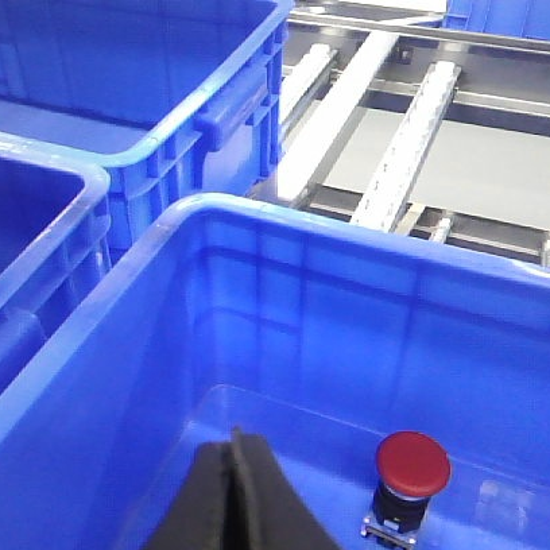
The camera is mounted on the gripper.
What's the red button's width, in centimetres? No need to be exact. around 4 cm
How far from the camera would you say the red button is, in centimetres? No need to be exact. around 35 cm
